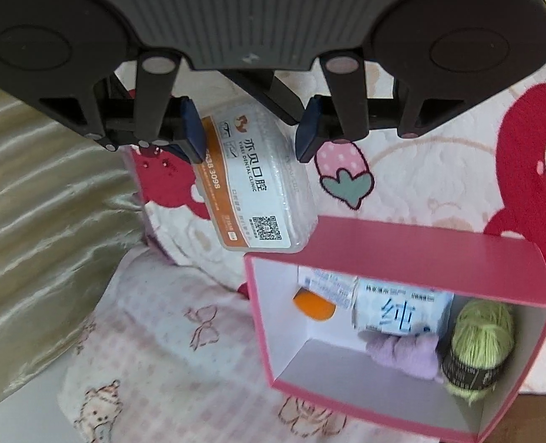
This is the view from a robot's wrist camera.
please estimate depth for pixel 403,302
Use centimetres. 31.1 centimeters
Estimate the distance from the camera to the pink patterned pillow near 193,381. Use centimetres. 40.2 centimeters
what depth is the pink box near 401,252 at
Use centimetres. 25.2 centimeters
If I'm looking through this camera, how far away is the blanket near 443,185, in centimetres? 26.3 centimeters
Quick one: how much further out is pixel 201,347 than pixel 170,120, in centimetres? 32.2 centimeters
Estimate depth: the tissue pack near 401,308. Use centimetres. 31.4 centimeters
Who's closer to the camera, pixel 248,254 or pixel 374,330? Pixel 248,254
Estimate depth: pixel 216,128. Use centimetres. 14.9 centimeters
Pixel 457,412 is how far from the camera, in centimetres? 26.4 centimeters
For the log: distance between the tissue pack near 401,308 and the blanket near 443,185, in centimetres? 14.0 centimeters
